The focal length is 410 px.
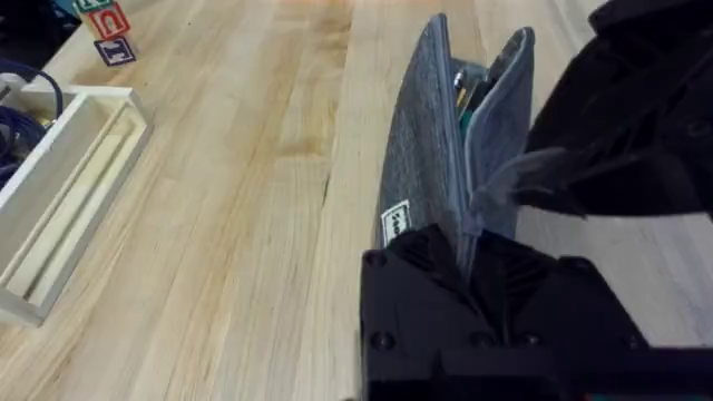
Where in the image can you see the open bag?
(422,167)

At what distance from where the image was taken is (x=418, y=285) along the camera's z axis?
12.6 cm

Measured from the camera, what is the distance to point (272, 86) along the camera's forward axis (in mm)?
387

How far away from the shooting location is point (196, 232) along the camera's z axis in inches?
11.43

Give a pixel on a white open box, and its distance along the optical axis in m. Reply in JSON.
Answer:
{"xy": [67, 191], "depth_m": 0.299}

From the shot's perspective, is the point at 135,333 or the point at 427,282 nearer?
the point at 427,282

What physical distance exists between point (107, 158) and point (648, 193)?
351 millimetres

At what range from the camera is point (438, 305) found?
0.117 m

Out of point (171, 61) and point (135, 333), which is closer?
point (135, 333)

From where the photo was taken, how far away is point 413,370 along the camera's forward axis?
9.6 centimetres

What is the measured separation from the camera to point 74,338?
24.8 cm

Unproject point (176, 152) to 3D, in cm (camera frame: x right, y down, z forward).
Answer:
(-14.8, -4.4, 33.9)

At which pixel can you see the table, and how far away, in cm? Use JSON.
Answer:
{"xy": [222, 223], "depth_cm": 29.4}

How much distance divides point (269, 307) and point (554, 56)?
35.4 cm

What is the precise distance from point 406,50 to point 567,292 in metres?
0.342

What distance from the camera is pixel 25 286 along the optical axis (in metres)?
0.257

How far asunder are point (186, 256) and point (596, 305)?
246 mm

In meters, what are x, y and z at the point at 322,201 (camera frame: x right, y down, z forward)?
(-0.023, -0.003, 0.302)

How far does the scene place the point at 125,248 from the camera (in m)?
0.285

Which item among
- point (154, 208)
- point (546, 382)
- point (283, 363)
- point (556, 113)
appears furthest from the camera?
point (154, 208)
